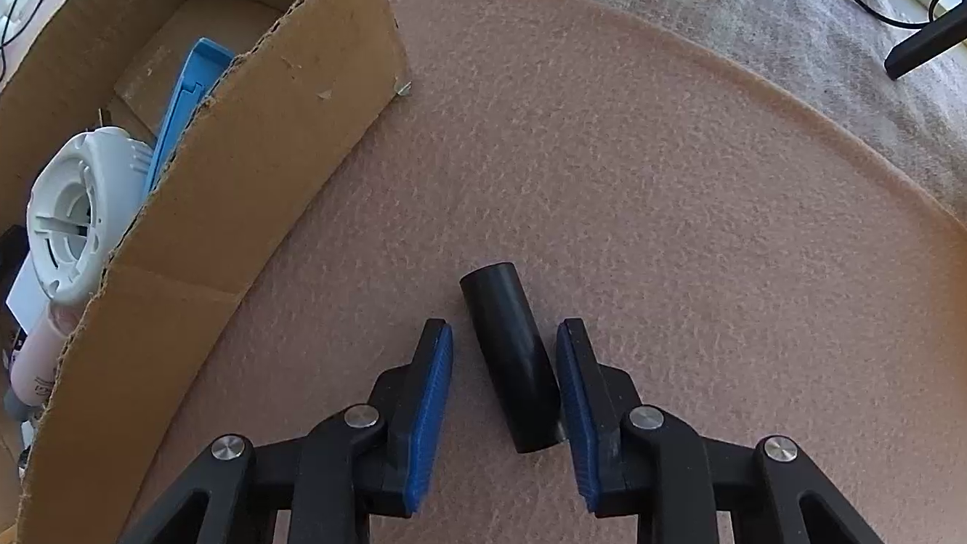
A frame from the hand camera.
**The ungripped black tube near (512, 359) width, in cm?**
1.7 cm

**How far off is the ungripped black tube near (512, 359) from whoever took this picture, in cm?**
11.5 cm

